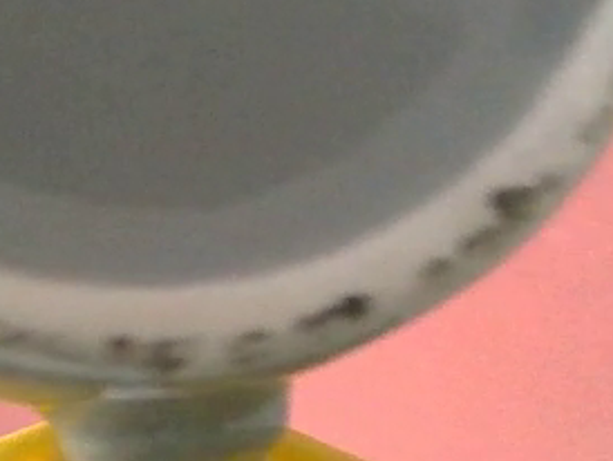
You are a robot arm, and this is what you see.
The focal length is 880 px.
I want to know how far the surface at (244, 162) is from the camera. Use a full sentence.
Looking through the camera, the surface at (244, 162) is about 6.1 cm away.
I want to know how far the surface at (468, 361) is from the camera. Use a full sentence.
Looking through the camera, the surface at (468, 361) is about 26.0 cm away.
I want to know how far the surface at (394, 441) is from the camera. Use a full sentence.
Looking through the camera, the surface at (394, 441) is about 26.3 cm away.
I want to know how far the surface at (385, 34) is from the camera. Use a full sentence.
Looking through the camera, the surface at (385, 34) is about 6.3 cm away.
